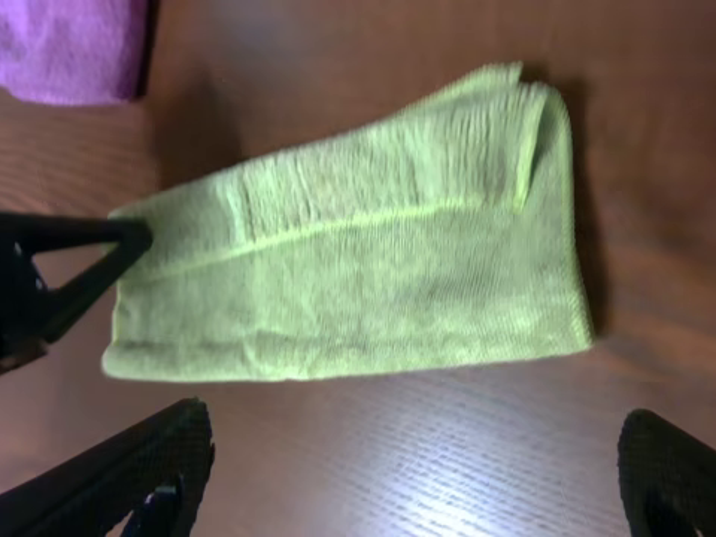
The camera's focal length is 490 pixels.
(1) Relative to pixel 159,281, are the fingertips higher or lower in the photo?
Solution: lower
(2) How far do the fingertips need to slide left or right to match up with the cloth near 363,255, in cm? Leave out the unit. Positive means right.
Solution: -2.5
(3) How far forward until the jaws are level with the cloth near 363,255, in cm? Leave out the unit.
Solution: 14.7
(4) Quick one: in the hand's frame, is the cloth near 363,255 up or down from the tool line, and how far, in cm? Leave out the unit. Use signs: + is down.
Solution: 2.3
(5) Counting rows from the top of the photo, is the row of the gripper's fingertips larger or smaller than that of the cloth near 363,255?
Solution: larger
